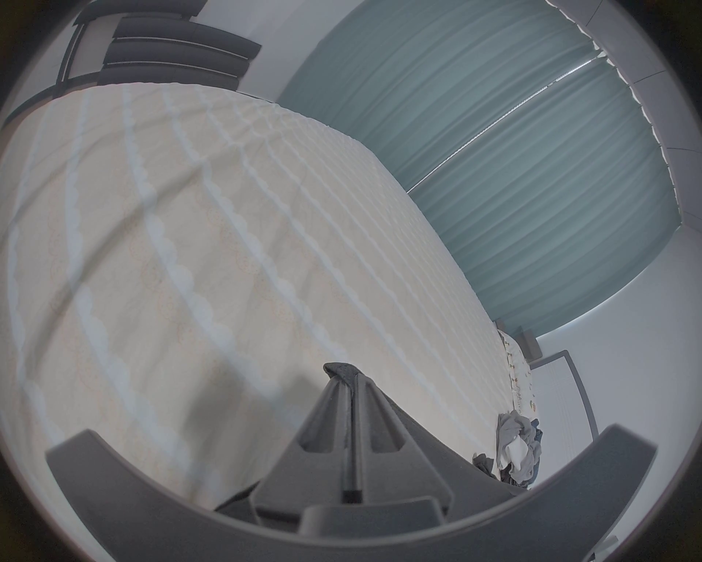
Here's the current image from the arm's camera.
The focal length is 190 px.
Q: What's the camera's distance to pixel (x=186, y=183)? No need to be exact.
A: Its depth is about 15 cm.
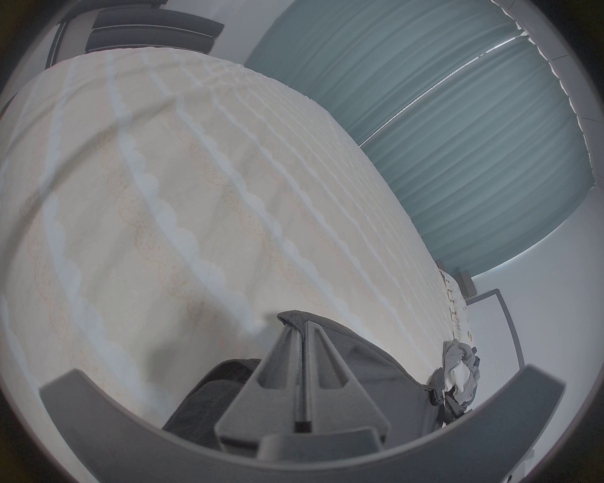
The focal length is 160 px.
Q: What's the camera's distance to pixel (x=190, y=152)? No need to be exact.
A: Its depth is about 13 cm.
